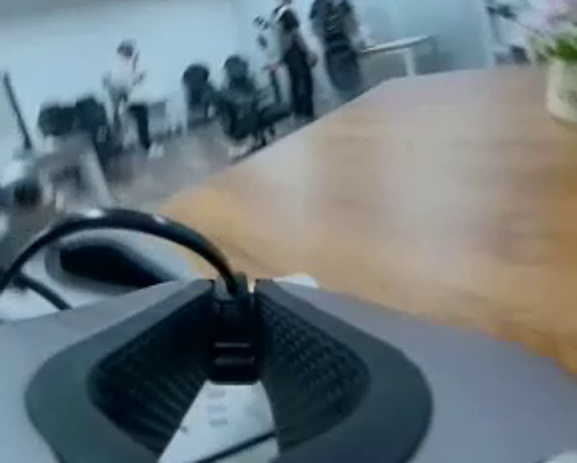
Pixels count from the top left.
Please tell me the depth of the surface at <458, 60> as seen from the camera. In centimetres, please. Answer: 309.4 cm
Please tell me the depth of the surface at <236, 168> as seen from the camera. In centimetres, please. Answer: 47.4 cm
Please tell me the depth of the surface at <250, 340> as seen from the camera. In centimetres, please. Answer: 11.4 cm
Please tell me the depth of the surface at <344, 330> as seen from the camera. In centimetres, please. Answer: 8.3 cm
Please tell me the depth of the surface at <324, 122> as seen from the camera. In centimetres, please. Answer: 59.2 cm
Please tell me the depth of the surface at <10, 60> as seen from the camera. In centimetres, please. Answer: 255.9 cm
